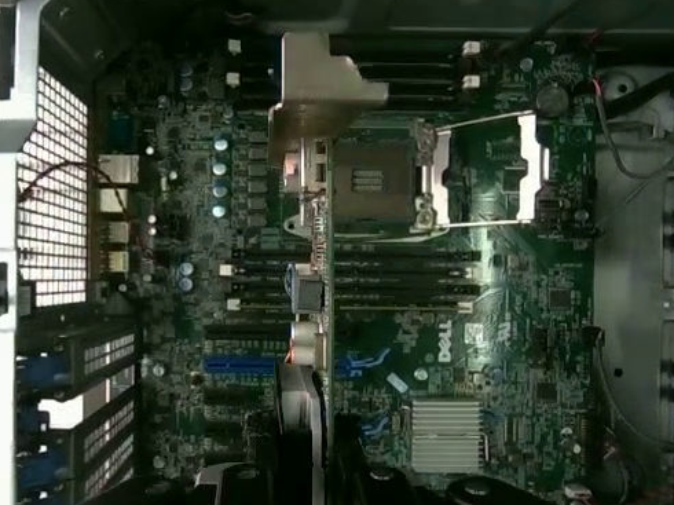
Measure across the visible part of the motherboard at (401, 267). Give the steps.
Actual size ≈ 30.0 cm
Edges: (102, 264), (591, 270)
Size in pixels = √((591 − 102)² + (270 − 264)²) = 489 px
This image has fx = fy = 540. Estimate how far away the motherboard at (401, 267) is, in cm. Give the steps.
Distance from the camera = focal length × actual size ÷ size in pixels = 540 × 30.0 ÷ 489 = 33.1 cm
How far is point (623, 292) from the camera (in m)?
0.332
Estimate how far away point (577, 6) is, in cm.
29.8
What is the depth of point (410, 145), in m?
0.336
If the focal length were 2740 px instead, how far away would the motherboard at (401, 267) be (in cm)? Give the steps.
Distance from the camera = focal length × actual size ÷ size in pixels = 2740 × 30.0 ÷ 489 = 168.1 cm
